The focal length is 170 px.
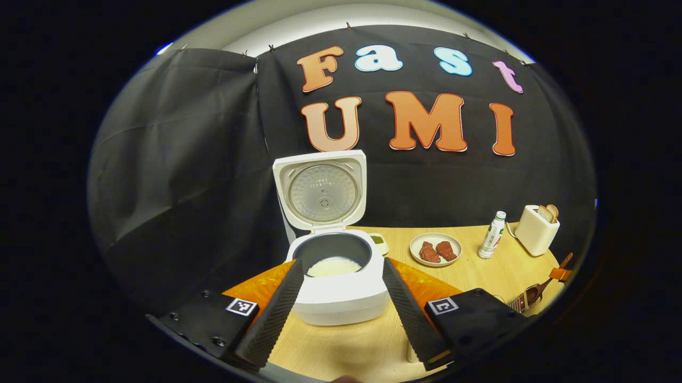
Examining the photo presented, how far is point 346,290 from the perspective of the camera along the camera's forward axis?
0.255 metres

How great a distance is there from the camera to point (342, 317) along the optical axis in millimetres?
263

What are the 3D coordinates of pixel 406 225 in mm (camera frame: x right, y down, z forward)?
(320, 172, 773)

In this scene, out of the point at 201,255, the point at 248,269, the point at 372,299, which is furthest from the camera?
the point at 248,269

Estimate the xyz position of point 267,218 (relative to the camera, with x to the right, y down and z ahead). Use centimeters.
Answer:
(-45.2, 16.7, 98.3)

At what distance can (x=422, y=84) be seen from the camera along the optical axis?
53.9cm

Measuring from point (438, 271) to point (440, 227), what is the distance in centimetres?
32.4

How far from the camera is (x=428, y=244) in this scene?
55.4 cm

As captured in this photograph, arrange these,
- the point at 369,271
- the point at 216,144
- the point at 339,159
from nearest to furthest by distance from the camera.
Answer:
the point at 369,271 → the point at 339,159 → the point at 216,144

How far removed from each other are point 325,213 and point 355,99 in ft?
2.002

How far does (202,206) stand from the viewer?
560 millimetres

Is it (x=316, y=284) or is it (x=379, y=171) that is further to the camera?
(x=379, y=171)

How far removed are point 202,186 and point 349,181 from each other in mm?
629

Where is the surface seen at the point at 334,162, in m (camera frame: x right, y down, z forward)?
(-0.014, -0.091, 0.414)

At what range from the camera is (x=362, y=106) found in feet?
2.243

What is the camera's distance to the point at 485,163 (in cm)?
52.7

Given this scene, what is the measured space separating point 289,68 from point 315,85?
27.4 centimetres

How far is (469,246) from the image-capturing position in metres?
0.507

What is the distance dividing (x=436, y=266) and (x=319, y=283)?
406 mm

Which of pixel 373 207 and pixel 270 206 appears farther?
pixel 270 206

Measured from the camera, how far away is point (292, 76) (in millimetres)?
756

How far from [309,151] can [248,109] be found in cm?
49.0

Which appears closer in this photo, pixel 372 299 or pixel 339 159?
pixel 372 299
